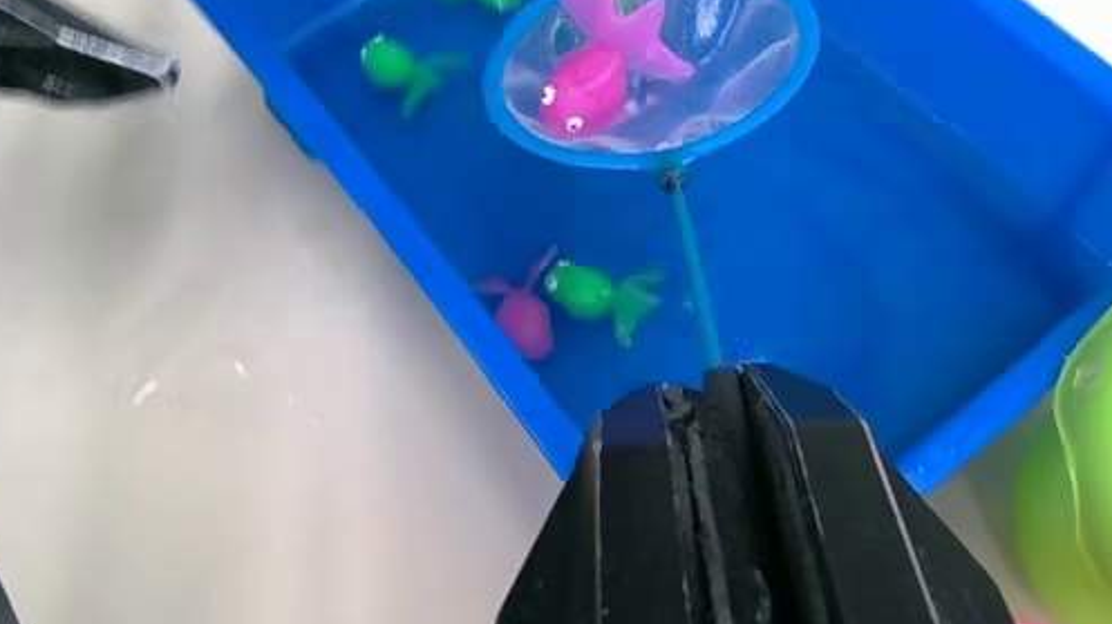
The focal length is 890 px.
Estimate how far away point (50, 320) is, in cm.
33.0
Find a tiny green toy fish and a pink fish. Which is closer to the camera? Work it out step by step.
Tiny green toy fish: at (390, 65), depth ≈ 33.1 cm
Pink fish: at (585, 95), depth ≈ 21.3 cm
Comparison: 21.3 < 33.1
Closer to the camera: pink fish
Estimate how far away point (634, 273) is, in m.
0.293
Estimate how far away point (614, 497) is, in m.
0.069
